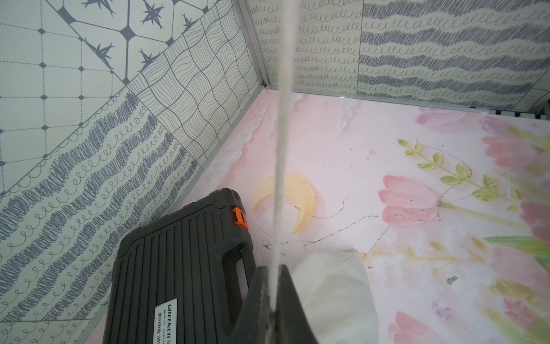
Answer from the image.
| the spot at pixel (416, 308) depth (from camera) | 11.6 inches |
| depth of the spot at pixel (236, 55) | 24.2 inches |
| camera-to-spot at pixel (235, 275) distance | 14.3 inches |
| far object the spot at pixel (391, 13) vs the spot at pixel (406, 317) | The spot at pixel (391, 13) |
| distant one of the spot at pixel (229, 253), the spot at pixel (357, 51) | The spot at pixel (357, 51) |
| Distance (the spot at pixel (229, 253), the spot at pixel (416, 308)) | 12.2 inches |
| point-to-point distance the spot at pixel (235, 275)–the spot at pixel (357, 51) | 23.4 inches |
